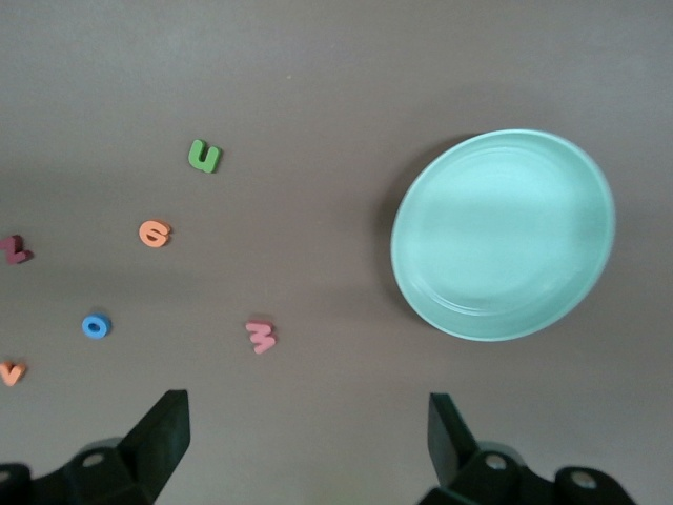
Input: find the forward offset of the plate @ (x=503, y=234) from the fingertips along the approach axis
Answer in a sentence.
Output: Measured along the approach axis, the fingertips are short of the plate @ (x=503, y=234) by 0.225 m.
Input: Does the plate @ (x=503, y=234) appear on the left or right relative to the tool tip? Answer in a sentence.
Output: Compared with the jaws, the plate @ (x=503, y=234) is off to the right.
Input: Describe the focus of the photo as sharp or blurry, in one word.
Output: Sharp
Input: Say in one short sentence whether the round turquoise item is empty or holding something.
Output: It is empty.
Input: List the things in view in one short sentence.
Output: A turquoise plate, six small colourful letter- or number-shaped pieces and two black gripper fingers are on or above a grey surface.
